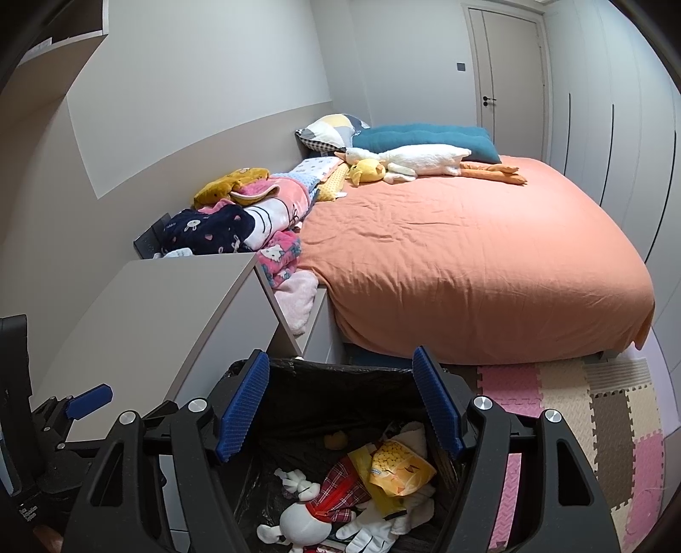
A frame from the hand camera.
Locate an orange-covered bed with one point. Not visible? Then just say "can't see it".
468,255
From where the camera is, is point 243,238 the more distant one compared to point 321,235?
no
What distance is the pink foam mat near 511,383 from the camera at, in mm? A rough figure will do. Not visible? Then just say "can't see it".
around 834 mm
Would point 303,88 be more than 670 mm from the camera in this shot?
yes
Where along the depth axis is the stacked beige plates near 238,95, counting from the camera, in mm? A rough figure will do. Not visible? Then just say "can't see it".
can't see it
